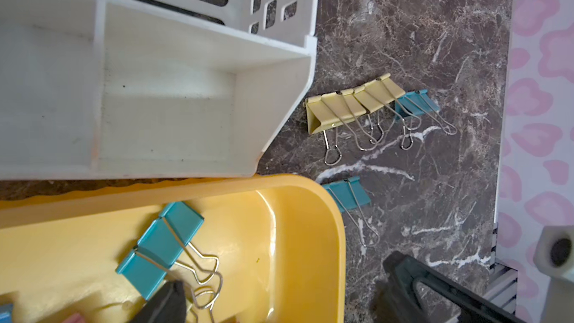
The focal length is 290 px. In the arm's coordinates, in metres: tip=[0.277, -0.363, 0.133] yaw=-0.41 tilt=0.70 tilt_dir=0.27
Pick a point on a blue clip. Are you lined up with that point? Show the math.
Blue clip: at (159, 246)
Spot straight below the gripper: (192, 214)
Offset right in the image ~ -0.019 m
Offset up in the image ~ -0.016 m
Image right, in the arm's axes = (cos(yaw), sin(yaw)) = (cos(-0.41), sin(-0.41)) = (0.917, -0.399)
Image up, in the arm's axes = (-sin(yaw), cos(yaw)) = (0.399, 0.917)
Move = offset right * image right + offset up * image up = -0.019 * (0.917, -0.399) + (-0.016) * (0.399, 0.917) = (-0.024, -0.007) m
Target = tip + move = (0.277, -0.363) + (-0.024, -0.007) = (0.253, -0.370) m
Distance to move = sqrt((-0.024)**2 + (-0.007)**2) = 0.025 m
Lined up (within 0.02 m)? 0.025 >= 0.02, so no
